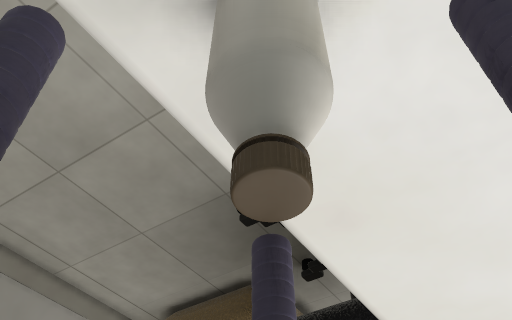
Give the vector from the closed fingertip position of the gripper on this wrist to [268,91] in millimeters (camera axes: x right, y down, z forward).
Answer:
(3, -11, 32)

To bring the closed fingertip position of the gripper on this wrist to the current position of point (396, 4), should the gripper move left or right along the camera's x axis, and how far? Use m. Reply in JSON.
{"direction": "right", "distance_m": 0.072}

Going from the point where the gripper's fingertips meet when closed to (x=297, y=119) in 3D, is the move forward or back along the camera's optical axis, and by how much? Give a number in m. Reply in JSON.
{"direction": "forward", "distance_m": 0.032}

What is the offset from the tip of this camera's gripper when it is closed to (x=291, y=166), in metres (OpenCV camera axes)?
(0.009, 0.014, 0.013)

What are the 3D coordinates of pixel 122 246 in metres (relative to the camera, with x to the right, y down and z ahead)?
(-0.460, 0.298, 1.657)

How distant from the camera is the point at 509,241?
0.393m

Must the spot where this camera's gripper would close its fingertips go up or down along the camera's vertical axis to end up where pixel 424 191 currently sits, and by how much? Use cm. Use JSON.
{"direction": "down", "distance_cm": 3.6}

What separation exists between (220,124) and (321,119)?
37 millimetres

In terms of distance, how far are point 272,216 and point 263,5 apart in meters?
0.085

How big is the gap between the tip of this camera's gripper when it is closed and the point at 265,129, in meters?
0.027

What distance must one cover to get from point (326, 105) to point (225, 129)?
0.038 m

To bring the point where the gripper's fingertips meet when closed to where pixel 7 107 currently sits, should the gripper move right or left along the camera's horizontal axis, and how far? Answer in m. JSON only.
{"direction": "left", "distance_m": 0.046}

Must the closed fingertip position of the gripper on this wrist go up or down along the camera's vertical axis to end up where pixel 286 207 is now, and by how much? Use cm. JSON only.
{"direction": "down", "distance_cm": 2.7}

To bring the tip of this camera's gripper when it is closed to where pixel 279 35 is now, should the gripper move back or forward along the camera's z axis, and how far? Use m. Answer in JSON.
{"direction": "forward", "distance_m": 0.042}

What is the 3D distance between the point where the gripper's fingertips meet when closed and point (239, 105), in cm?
3.6

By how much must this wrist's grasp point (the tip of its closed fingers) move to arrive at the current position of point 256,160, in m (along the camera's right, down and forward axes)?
(-0.001, 0.013, 0.014)

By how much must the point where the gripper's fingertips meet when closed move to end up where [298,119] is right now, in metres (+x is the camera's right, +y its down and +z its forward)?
(0.013, -0.001, 0.032)

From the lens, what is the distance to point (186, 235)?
63.50 inches

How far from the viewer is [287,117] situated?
159 millimetres

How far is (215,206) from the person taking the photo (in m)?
1.510
